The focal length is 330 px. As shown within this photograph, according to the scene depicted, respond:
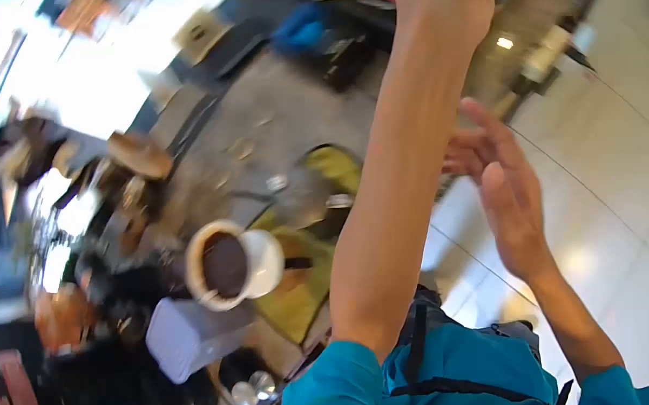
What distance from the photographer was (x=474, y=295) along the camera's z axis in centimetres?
131.9

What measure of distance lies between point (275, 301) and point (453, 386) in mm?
350

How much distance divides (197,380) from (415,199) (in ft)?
2.039

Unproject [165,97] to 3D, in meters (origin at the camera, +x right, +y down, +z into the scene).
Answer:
(-0.447, -0.292, 0.805)

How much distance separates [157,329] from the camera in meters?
0.450

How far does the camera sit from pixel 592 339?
24.1 centimetres

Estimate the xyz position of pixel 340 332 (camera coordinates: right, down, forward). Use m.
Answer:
(0.010, 0.106, 0.256)

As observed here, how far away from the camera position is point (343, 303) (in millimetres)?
249

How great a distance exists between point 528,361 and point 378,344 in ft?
1.248

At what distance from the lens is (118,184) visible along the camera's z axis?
663 millimetres

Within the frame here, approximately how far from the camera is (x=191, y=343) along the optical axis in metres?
0.429

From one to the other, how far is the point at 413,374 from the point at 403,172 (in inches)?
15.49

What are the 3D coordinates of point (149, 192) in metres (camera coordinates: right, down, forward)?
(-0.452, -0.038, 0.766)

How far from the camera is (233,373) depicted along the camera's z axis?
23.46 inches

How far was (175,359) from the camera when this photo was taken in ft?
1.410

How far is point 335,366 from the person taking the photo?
0.777 feet
